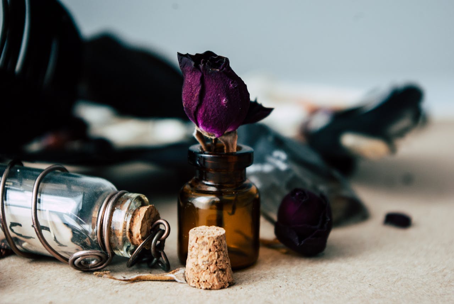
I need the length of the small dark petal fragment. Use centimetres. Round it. 1
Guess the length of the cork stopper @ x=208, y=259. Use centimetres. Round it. 2
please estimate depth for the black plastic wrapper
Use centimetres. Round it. 26
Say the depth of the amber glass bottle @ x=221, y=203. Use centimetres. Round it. 21
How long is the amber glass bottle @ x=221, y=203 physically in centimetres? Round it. 4
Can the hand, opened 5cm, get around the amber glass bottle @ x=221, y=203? Yep.
